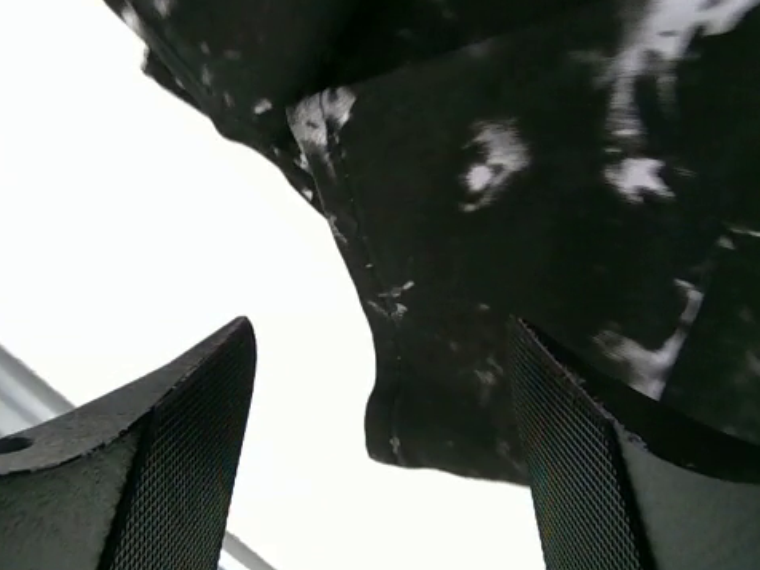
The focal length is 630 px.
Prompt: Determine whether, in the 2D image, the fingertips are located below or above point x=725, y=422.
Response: above

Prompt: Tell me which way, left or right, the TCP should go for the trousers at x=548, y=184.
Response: right

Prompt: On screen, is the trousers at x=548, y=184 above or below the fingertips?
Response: above

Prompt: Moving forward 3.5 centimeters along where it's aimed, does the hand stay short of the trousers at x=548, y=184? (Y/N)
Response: Y

